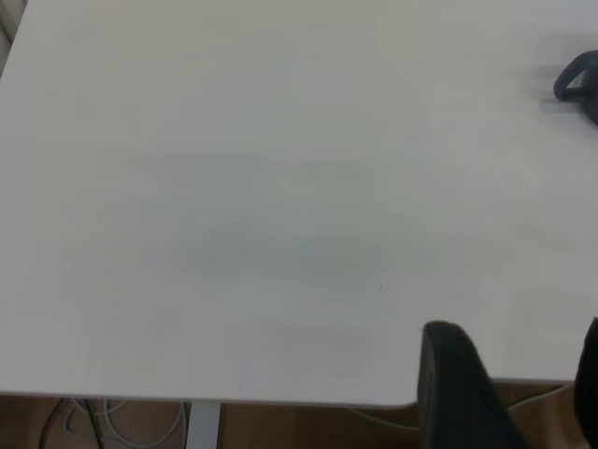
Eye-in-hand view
the spot at (167, 426) farther than the spot at (424, 114) by = 618 millimetres
the spot at (35, 30) farther than the spot at (96, 196) by = 90 millimetres
the spot at (281, 431) farther than the spot at (570, 352) by = 698 millimetres
estimated depth of the spot at (569, 341) = 465 millimetres
